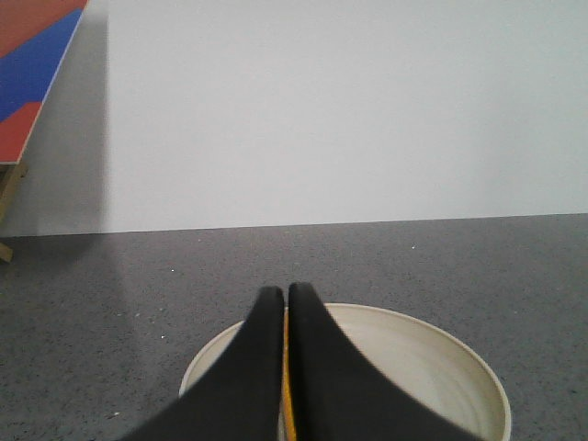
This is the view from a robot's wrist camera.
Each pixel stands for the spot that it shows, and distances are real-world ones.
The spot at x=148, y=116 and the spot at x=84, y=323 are 328 millimeters apart.
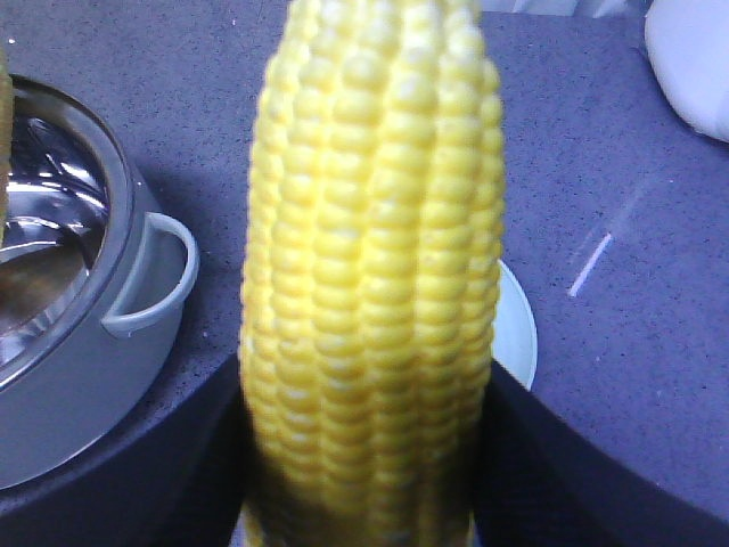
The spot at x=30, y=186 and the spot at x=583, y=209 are 443 millimeters apart.
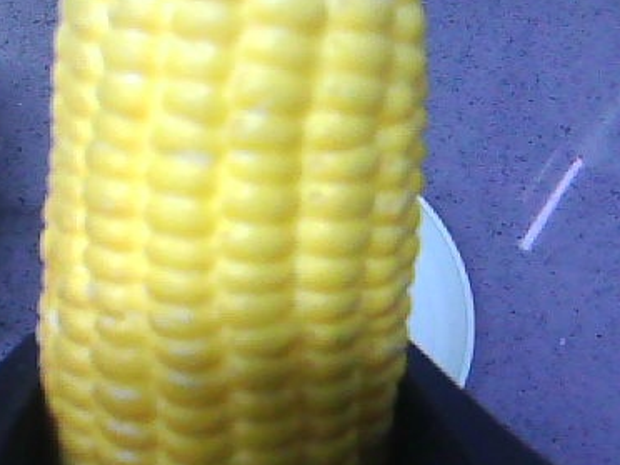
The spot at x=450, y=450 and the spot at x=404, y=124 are 34 millimeters apart.
